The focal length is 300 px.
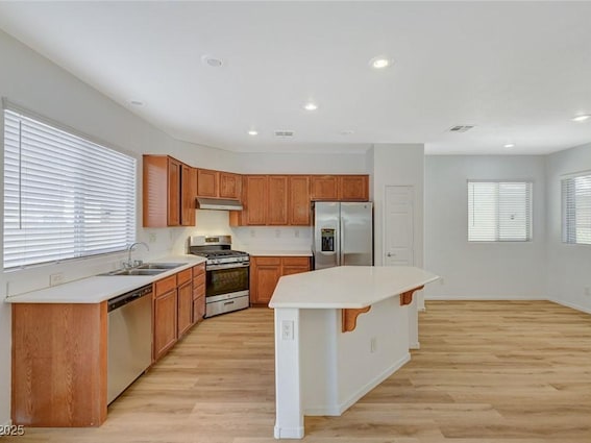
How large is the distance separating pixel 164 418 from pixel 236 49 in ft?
9.10

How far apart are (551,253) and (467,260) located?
150 cm

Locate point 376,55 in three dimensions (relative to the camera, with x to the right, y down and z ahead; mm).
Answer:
(611, -1243, 2276)

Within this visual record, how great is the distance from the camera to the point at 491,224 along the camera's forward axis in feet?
18.7

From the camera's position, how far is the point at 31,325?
2.15 metres

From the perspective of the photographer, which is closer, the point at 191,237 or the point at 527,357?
the point at 527,357

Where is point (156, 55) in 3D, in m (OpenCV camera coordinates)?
(-1.05, -1.25, 2.32)

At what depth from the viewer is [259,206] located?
5516 millimetres

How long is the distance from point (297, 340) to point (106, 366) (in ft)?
4.73

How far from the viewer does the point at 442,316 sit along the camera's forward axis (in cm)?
467

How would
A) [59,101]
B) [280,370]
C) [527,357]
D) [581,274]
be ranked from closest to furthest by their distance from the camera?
1. [280,370]
2. [59,101]
3. [527,357]
4. [581,274]

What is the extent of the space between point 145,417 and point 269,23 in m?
2.91

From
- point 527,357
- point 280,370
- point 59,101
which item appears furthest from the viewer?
point 527,357

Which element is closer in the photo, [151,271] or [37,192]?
[37,192]

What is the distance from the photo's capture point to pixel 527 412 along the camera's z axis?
2.33 metres

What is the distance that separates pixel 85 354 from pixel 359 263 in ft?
12.3

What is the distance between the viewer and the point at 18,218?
87.1 inches

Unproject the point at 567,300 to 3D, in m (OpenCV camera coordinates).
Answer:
(4.70, 1.37, 5.20)

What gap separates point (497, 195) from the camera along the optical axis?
225 inches

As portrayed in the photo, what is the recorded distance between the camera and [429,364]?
308 cm

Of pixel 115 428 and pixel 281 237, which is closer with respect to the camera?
pixel 115 428

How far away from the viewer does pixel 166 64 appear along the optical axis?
244 cm

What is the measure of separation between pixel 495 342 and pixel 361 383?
2.20 meters
